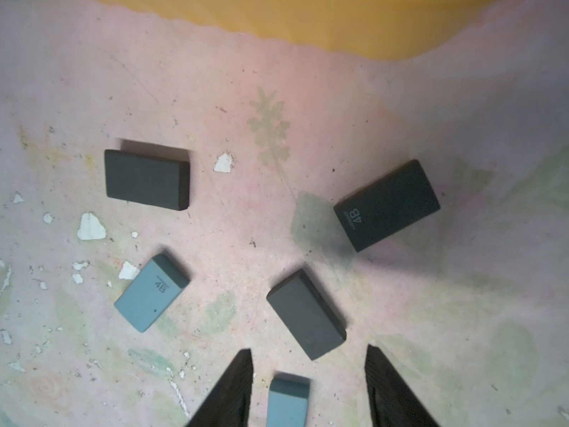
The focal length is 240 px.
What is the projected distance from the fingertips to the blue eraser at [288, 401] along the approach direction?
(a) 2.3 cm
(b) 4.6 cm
(a)
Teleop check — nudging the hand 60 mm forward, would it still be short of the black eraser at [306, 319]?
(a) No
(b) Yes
(a)
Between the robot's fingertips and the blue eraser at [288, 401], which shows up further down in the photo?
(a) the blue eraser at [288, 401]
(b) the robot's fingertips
(a)
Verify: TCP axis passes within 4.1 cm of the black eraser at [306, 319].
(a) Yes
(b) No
(a)
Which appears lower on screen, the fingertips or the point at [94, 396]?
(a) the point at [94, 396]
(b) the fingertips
(a)
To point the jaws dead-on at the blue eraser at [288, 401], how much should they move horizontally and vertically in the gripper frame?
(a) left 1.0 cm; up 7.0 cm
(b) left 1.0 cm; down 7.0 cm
(b)
